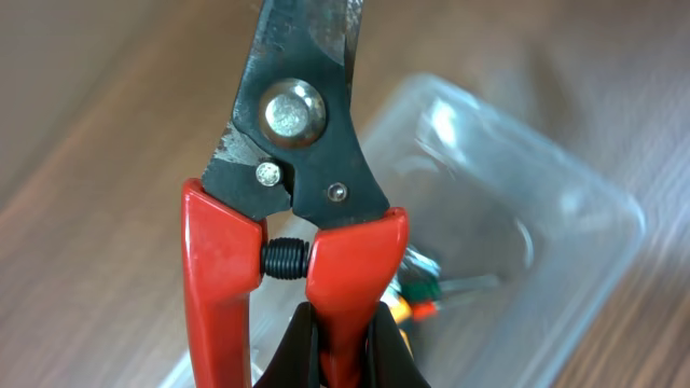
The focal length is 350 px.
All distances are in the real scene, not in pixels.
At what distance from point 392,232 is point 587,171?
1.096 feet

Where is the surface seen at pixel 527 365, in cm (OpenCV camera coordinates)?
(15.6, 14.6, 29.7)

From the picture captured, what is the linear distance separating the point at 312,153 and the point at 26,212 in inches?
18.57

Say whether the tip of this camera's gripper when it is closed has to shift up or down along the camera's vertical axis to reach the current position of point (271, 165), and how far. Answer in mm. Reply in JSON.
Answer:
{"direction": "up", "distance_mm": 40}

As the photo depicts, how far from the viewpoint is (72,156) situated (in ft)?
1.308

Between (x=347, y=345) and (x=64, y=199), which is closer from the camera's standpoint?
(x=347, y=345)

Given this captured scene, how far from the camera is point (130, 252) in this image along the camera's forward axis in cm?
36.4

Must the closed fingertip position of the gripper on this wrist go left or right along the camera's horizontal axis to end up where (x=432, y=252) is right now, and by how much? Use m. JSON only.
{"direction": "right", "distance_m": 0.082}

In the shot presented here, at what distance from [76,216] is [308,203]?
42.0 cm

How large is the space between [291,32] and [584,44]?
0.406m

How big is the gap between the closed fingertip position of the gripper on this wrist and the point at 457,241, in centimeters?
25.5

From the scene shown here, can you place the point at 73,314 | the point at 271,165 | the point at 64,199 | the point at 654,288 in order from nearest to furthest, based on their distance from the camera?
1. the point at 271,165
2. the point at 654,288
3. the point at 73,314
4. the point at 64,199

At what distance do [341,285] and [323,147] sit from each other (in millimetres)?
32

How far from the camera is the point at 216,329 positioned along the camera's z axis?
8.5cm

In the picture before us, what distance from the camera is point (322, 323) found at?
0.270 ft

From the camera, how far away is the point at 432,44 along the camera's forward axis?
14.92 inches

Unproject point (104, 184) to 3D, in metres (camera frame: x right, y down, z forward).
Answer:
(-0.269, -0.011, 0.386)

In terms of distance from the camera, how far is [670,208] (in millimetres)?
313

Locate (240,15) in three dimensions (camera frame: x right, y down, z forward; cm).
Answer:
(-12.6, -21.5, 41.7)

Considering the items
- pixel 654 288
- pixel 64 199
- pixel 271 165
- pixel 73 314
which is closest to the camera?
pixel 271 165

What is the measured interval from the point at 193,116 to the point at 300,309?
0.365 m

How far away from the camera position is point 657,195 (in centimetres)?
31.7

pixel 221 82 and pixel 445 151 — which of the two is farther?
pixel 221 82

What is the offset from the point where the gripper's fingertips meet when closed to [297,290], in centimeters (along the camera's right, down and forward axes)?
(-4.5, 5.7, 23.6)

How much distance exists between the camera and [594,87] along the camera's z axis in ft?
1.136

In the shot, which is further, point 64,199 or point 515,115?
point 64,199

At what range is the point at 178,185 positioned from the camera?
37.5cm
